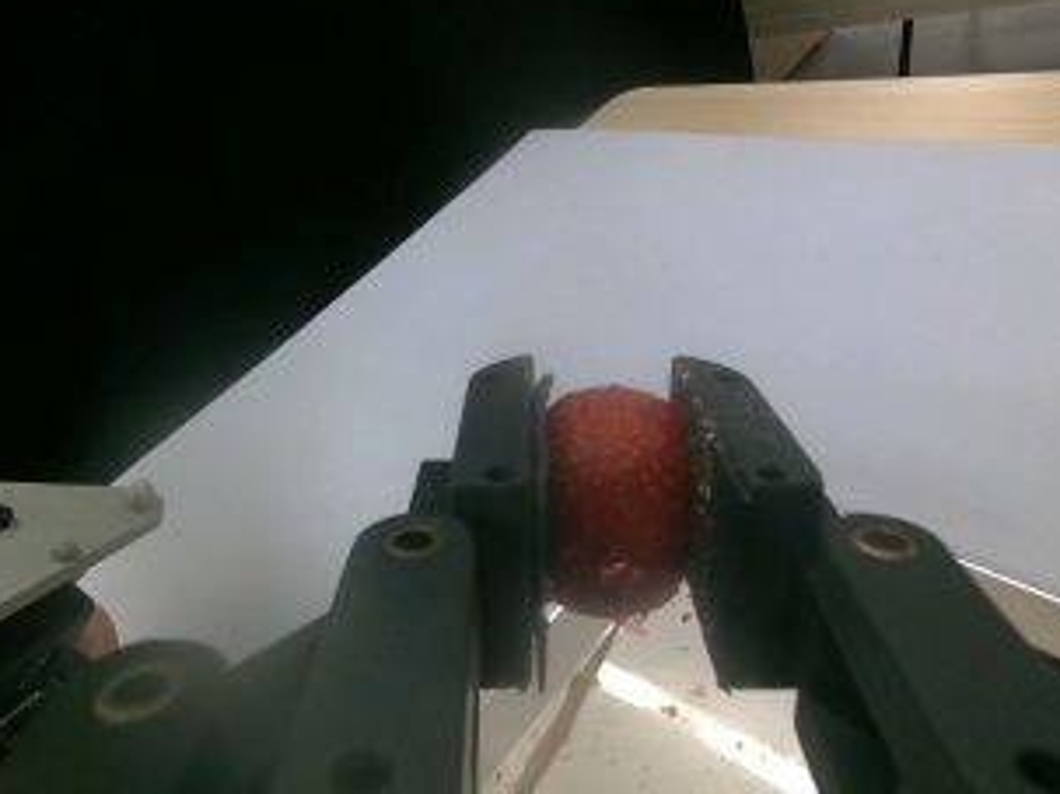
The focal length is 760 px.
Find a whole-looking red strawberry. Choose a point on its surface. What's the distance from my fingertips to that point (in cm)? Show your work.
Where the fingertips would meet: at (594, 417), depth ≈ 11.2 cm
Whole-looking red strawberry: at (613, 435), depth ≈ 9.3 cm
Forward = object depth - fingertip depth = 9.3 - 11.2 = -1.9 cm
Right of the fingertips ≈ 0.1 cm
Down from the fingertips ≈ 0.1 cm
Distance = √(forward² + right² + down²) = √((-1.9)² + 0.1² + 0.1²) = 1.9 cm
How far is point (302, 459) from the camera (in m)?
0.400
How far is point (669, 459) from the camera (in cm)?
9.2
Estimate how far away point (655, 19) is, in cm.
115.8
